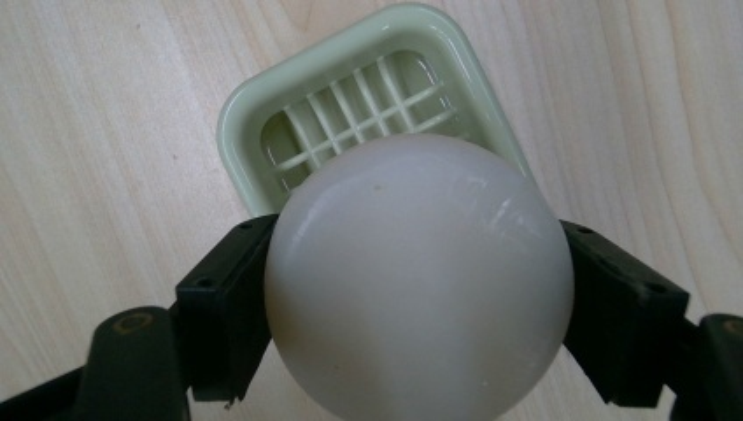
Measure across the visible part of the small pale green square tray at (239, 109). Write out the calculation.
True size: about 8.4 cm
Opposite edges: (218, 125), (491, 87)
Apparent size = sqrt((491 - 218)^2 + (125 - 87)^2) = 276 px
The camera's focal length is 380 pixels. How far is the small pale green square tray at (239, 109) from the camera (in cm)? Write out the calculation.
Distance = focal length * true size / apparent size = 380 * 8.4 / 276 = 11.6 cm
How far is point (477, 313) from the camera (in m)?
0.07
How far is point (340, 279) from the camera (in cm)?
7.3
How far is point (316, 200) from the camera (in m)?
0.07
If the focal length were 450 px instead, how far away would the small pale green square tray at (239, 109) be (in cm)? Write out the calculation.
Distance = focal length * true size / apparent size = 450 * 8.4 / 276 = 13.7 cm
